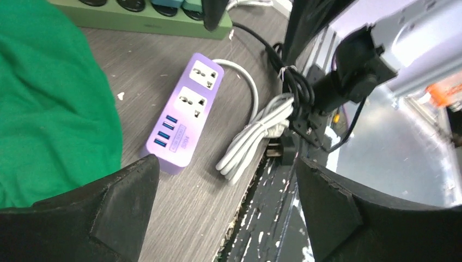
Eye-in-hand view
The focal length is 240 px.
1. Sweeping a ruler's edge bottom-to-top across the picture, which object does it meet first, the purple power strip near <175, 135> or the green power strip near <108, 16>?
the purple power strip
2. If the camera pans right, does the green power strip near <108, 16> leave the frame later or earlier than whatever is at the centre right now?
earlier
